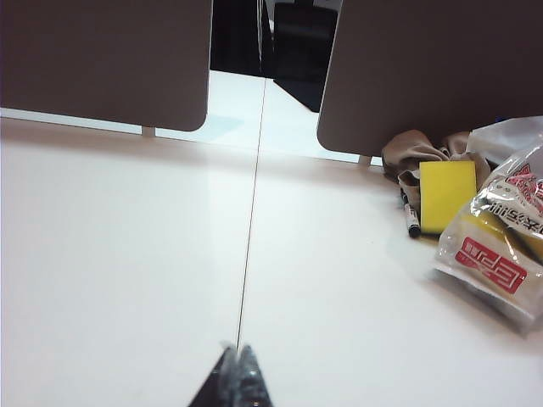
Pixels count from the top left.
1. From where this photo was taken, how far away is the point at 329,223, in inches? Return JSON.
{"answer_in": 20.5}
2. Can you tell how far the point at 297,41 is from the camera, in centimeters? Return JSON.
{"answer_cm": 287.8}
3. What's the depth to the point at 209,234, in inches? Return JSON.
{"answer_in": 17.9}
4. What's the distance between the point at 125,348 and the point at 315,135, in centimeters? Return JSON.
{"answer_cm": 65.7}
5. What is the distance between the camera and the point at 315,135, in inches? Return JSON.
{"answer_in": 34.1}
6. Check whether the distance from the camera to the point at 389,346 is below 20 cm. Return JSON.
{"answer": false}
